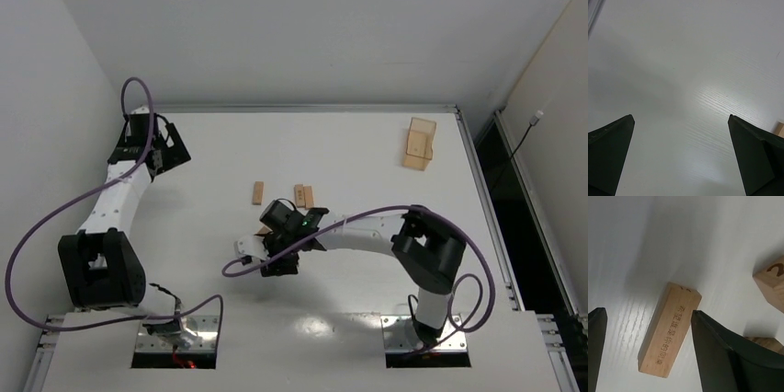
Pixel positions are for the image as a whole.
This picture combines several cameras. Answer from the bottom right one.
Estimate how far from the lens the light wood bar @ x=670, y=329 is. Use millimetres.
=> About 179 mm
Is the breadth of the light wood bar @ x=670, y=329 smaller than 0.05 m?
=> Yes
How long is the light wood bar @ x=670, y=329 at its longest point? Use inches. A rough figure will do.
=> About 3 in
